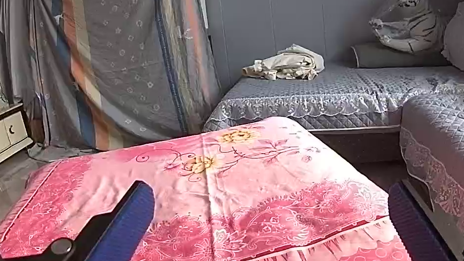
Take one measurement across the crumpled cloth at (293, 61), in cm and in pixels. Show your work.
Physical span ≈ 47.0 cm
Endpoints: (253, 62), (323, 61)
Apparent span = sqrt((323 - 253)^2 + (62 - 61)^2) = 70 px
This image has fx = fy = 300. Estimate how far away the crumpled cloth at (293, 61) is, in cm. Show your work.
Distance from the camera = focal length * physical span / apparent span = 300 * 47.0 / 70 = 201.4 cm
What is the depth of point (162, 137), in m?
2.09
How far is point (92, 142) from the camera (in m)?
2.11
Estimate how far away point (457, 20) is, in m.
1.86
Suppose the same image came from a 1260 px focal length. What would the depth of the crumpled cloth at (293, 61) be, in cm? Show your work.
Distance from the camera = focal length * physical span / apparent span = 1260 * 47.0 / 70 = 846.0 cm
